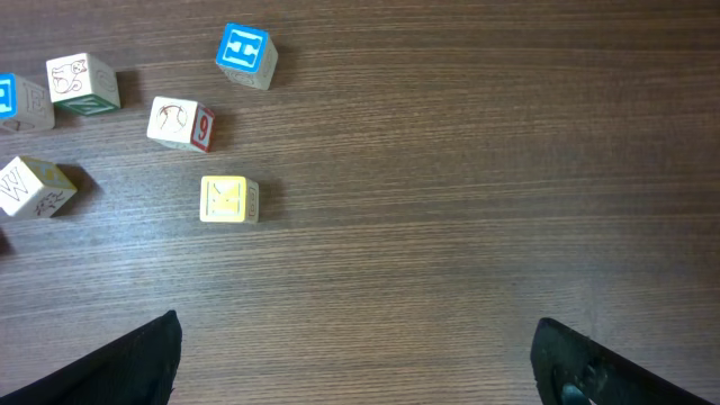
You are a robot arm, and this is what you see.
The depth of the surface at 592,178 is 26 centimeters.
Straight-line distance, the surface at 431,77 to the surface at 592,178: 14 centimeters.
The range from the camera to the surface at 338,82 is 27 centimeters.
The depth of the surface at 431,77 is 27 centimeters.
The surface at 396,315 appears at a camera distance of 26 centimeters.
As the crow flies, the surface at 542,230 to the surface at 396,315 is 12 centimeters.
